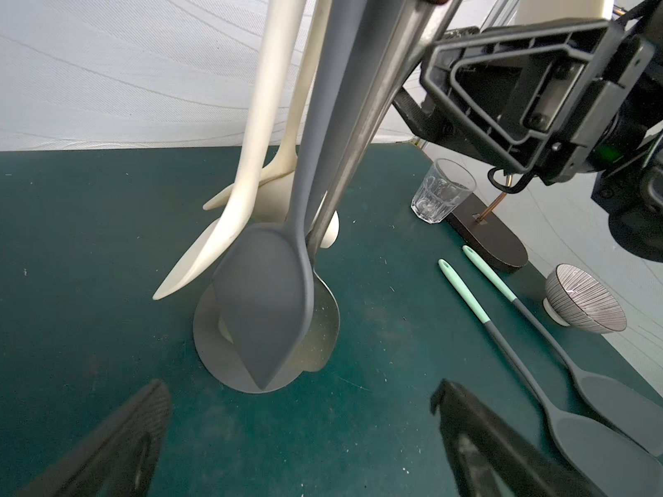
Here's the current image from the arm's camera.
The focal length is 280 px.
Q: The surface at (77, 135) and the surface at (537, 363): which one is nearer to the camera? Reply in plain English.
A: The surface at (77, 135), it seems.
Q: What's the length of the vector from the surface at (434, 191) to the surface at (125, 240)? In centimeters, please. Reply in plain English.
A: 48.1 cm
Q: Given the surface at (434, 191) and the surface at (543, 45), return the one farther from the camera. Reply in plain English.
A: The surface at (434, 191) is further.
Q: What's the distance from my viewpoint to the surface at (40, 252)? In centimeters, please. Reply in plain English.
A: Around 26.1 cm.
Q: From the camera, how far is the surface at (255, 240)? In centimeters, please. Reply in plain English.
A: Somewhere near 18.3 cm.
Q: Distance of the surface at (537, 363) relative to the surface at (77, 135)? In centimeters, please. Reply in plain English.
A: That's roughly 71.3 cm.
